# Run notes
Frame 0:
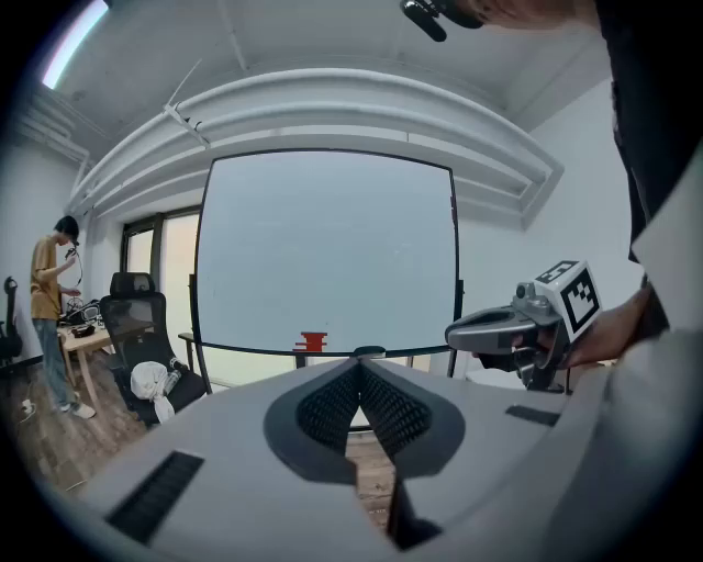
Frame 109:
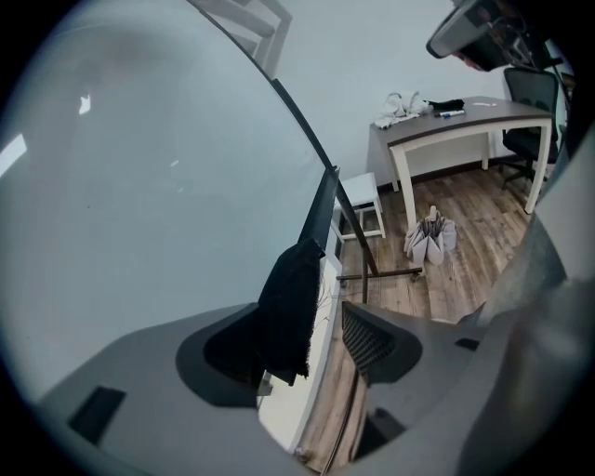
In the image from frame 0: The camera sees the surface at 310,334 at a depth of 63.3cm.
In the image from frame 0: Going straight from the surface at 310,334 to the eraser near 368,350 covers 24.9cm.
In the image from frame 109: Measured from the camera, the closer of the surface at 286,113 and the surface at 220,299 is the surface at 220,299.
